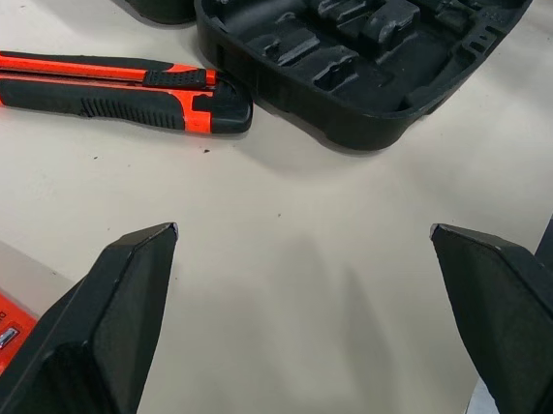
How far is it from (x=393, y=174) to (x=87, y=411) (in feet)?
0.527

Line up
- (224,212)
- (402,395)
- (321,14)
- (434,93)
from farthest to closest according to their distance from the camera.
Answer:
(321,14), (434,93), (224,212), (402,395)

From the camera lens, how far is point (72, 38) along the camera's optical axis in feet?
0.659

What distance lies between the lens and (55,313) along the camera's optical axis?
6.3 cm

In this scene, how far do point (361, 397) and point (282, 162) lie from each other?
0.103 meters

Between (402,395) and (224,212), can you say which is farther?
(224,212)

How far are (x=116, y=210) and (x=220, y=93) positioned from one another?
72 millimetres

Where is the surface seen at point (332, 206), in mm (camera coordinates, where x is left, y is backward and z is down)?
(-25, -170, 0)

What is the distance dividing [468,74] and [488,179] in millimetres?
56

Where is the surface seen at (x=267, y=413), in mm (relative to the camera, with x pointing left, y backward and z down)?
(3, -118, 65)

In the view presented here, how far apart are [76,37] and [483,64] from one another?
25.2 centimetres

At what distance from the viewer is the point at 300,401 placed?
0.123m

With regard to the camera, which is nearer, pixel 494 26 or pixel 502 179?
pixel 502 179

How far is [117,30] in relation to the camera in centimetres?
21.0

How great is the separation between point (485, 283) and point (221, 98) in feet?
0.455

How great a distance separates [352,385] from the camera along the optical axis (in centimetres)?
12.8

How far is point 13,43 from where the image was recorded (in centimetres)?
19.2

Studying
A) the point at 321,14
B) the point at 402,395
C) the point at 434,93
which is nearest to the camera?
the point at 402,395

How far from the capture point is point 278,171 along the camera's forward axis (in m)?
0.175

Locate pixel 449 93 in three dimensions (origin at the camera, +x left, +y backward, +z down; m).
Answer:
(-0.090, -0.201, -0.060)

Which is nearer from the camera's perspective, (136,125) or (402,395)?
(402,395)

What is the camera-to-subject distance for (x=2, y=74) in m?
0.176

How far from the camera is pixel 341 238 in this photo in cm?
16.1
